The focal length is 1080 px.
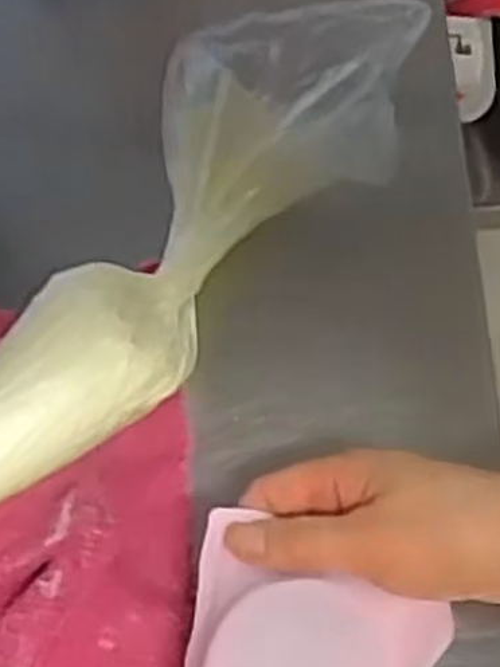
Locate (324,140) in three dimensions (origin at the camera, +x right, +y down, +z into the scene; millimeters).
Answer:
(32, -83, 470)

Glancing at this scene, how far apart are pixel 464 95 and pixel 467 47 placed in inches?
1.78

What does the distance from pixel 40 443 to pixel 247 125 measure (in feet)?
0.542

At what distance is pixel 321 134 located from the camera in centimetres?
46.9

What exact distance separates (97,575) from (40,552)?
0.024 m

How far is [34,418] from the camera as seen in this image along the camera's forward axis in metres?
0.400

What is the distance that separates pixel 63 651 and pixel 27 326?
0.411ft

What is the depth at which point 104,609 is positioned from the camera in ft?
1.357

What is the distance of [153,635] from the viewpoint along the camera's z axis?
0.416 m

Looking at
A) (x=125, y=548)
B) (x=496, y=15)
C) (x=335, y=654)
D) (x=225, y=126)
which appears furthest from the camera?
(x=496, y=15)

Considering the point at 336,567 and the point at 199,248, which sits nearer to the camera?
the point at 336,567

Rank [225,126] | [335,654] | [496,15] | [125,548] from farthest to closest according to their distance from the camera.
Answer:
[496,15]
[225,126]
[125,548]
[335,654]

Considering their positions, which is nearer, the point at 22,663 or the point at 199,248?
the point at 22,663

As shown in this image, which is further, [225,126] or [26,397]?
[225,126]

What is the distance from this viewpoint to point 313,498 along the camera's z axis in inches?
15.62

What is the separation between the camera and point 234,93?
470 mm

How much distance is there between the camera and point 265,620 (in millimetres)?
370

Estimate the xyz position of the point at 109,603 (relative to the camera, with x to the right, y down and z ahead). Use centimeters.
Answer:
(-5.5, 10.6, 41.5)

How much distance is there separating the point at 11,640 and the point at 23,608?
1.3 cm

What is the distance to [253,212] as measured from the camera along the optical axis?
46.2 cm

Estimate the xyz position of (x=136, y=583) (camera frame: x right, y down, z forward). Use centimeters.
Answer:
(-4.5, 9.9, 42.1)

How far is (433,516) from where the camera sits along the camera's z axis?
14.80 inches

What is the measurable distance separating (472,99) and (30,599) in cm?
80.5
